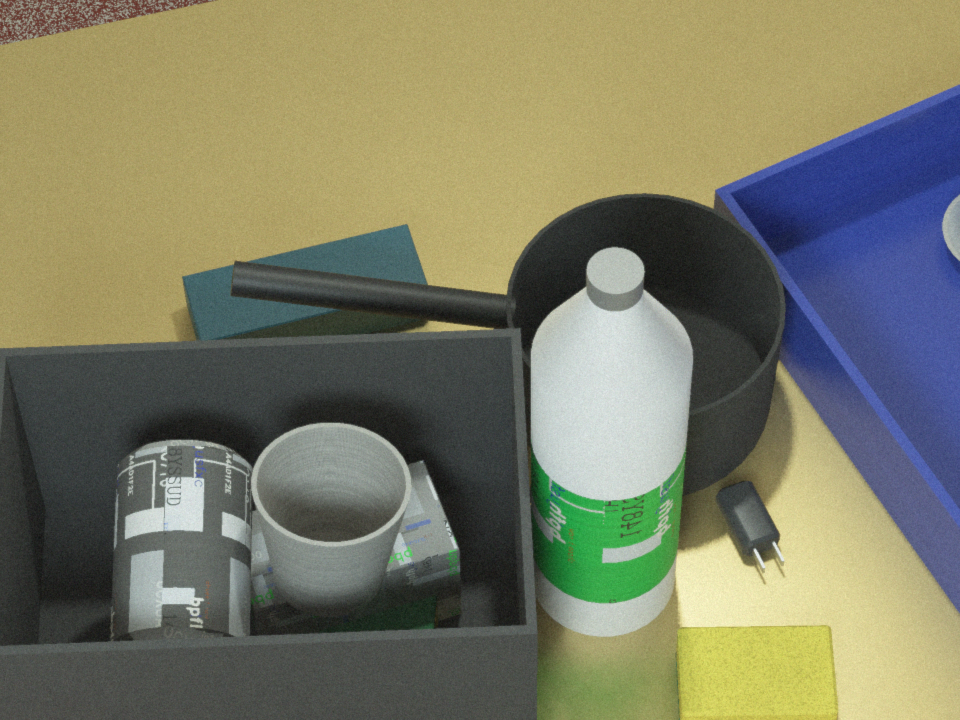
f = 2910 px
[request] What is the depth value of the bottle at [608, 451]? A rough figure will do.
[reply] 1.6 m
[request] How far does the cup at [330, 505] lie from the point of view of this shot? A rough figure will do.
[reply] 1.7 m
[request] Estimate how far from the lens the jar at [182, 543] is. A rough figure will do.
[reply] 1.6 m
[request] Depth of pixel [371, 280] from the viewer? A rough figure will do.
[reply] 1.8 m
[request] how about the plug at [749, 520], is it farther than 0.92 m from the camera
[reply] yep
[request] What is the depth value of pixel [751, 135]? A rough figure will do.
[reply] 2.0 m
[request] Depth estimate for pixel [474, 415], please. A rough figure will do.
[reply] 1.7 m
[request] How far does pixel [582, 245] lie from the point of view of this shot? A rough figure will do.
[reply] 1.8 m
